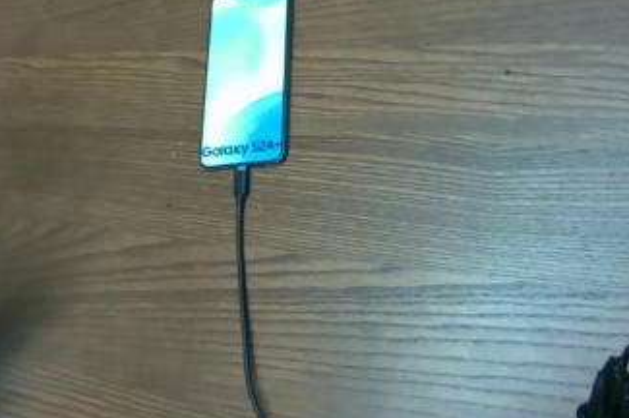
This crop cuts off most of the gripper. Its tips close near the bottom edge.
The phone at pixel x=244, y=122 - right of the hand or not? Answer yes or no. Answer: No
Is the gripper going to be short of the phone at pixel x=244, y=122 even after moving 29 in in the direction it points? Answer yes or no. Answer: No
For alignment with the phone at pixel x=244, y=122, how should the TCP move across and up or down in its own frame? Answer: Left: 1.4 in, down: 4.1 in
